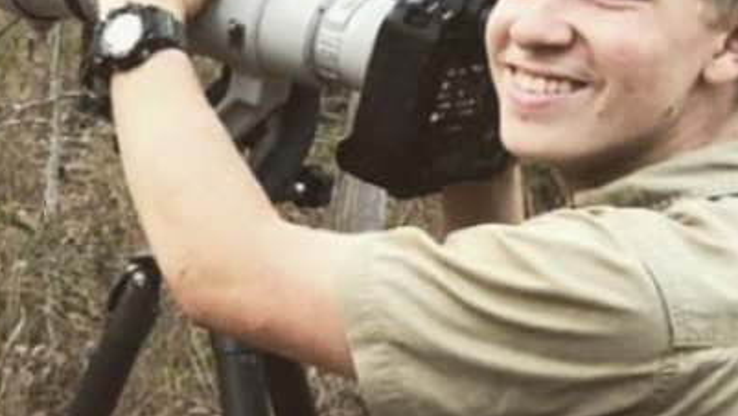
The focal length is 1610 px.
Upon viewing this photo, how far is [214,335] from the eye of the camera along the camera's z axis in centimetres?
179

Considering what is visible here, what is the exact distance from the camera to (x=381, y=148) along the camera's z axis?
1649mm

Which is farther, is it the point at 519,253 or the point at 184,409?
the point at 184,409

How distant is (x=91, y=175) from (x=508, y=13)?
5181mm

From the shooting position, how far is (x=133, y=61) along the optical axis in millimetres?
1448

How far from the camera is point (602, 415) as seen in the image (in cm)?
127

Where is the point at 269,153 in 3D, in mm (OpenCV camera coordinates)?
(-115, -63, 1849)

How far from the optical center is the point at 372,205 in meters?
4.24

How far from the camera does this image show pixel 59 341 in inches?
178

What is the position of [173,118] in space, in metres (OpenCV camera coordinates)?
(-0.17, -0.08, 1.40)

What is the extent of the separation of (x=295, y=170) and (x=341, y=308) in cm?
59

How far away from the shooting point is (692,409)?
126cm

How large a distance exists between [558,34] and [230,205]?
1.00ft

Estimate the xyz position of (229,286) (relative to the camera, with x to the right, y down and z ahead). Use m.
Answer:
(-0.12, 0.06, 1.33)

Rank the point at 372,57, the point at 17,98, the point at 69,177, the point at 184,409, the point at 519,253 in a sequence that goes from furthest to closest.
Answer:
the point at 17,98, the point at 69,177, the point at 184,409, the point at 372,57, the point at 519,253

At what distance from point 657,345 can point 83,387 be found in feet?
2.91

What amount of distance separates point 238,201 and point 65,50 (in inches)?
228

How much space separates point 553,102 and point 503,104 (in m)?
0.06

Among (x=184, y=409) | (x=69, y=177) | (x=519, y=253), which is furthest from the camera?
(x=69, y=177)

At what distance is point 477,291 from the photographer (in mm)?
1258

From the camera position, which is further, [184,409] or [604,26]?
[184,409]

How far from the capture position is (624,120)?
1.35 m

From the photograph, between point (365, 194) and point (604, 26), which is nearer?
point (604, 26)
